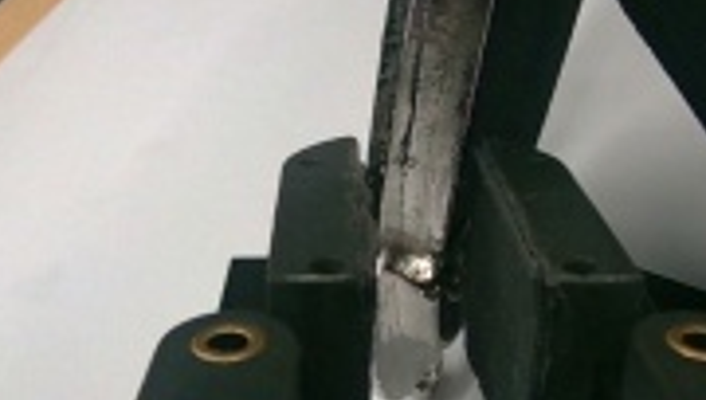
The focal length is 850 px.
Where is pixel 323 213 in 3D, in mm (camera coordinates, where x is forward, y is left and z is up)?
(96, 3, -2)

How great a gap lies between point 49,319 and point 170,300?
0.150ft

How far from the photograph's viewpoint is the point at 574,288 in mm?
80

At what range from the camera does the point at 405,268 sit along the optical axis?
119 mm

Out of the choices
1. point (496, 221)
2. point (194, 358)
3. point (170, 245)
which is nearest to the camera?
point (194, 358)

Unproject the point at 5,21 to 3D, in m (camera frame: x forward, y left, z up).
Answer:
(0.496, 0.199, 0.102)

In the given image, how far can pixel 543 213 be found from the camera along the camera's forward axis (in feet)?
0.306

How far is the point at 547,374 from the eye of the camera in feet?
0.269

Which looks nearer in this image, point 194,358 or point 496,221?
point 194,358

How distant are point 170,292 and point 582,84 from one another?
14.2cm

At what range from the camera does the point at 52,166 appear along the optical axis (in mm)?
336

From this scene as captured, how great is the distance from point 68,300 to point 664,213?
0.607 feet

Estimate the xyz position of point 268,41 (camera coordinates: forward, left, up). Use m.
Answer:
(0.343, 0.033, 0.063)

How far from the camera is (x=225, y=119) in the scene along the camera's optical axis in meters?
0.316

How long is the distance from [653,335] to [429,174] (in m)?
0.043

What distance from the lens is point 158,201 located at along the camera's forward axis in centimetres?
29.6

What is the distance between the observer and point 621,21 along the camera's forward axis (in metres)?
0.276

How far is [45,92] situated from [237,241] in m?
0.162

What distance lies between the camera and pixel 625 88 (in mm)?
253

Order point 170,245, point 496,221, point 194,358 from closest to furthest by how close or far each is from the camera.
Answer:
point 194,358 < point 496,221 < point 170,245

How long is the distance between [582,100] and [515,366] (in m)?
0.182
